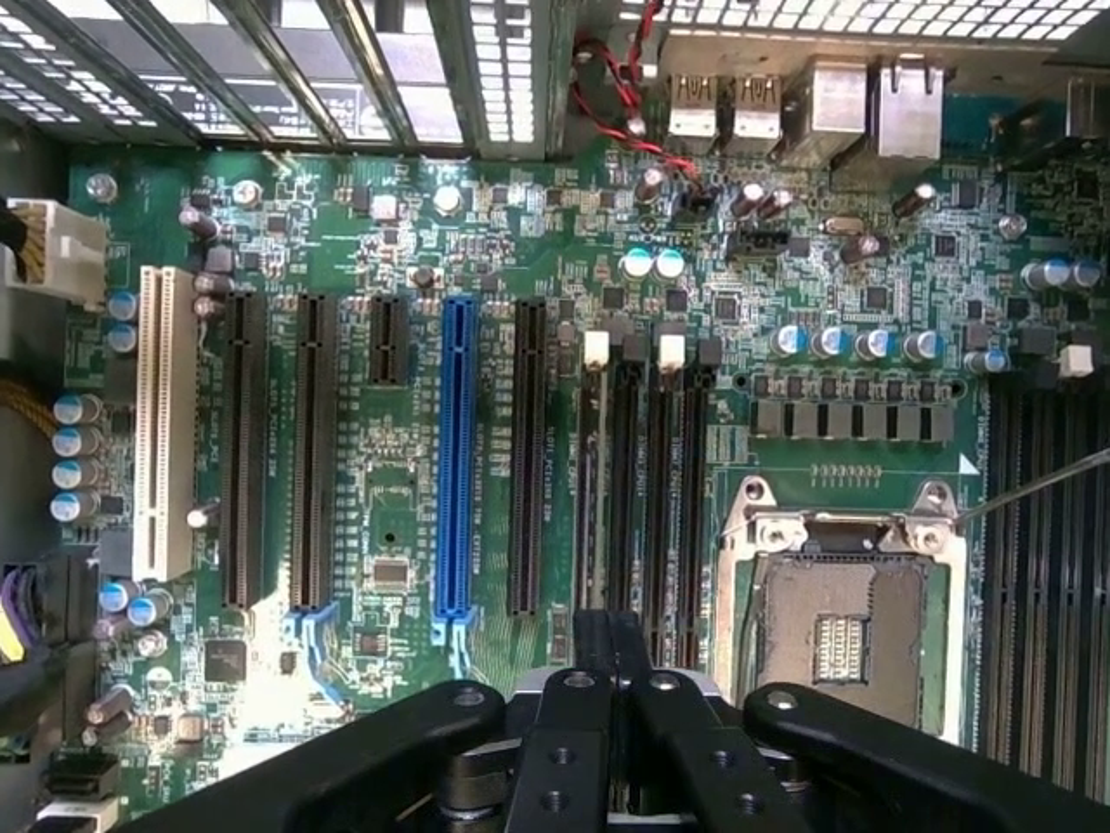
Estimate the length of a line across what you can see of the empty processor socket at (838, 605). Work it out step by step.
Real size ~ 7.7 cm
Opposite edges: (714, 600), (963, 611)
Size in the image = sqrt((963 - 714)**2 + (611 - 600)**2) = 249 px
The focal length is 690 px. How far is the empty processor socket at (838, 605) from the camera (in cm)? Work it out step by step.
Depth = focal length * real size / size in the image = 690 * 7.7 / 249 = 21.3 cm
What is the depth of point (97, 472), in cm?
19.6
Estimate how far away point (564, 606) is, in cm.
20.2
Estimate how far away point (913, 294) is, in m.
0.204
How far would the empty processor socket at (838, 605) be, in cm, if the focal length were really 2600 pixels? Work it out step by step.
Depth = focal length * real size / size in the image = 2600 * 7.7 / 249 = 80.4 cm
